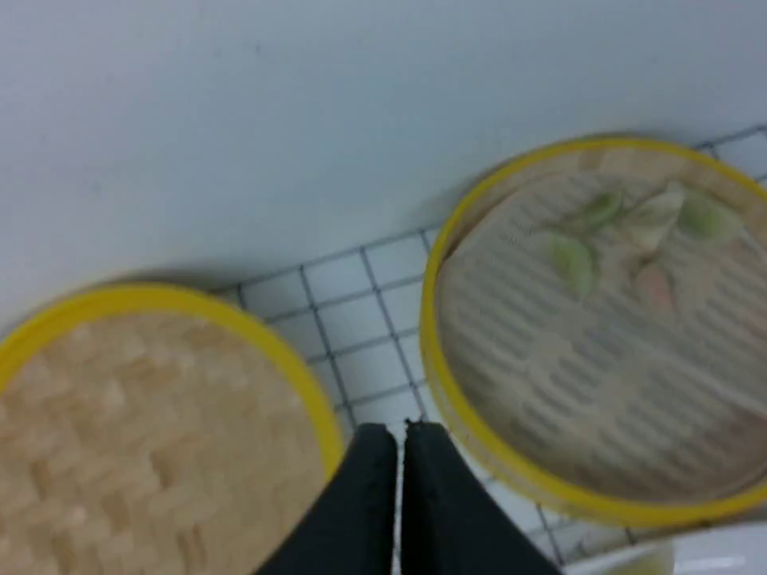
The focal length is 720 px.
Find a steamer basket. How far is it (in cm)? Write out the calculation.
Position in the image: (650, 162)
Edges: (638, 139), (638, 525)
Size in pixels = 525 - 139 = 386 px
True size ≈ 24.1 cm
Distance from the camera = focal length * true size / size in pixels = 720 * 24.1 / 386 = 45.0 cm
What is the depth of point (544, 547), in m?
0.447
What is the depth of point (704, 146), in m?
0.553
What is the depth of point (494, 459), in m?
0.420
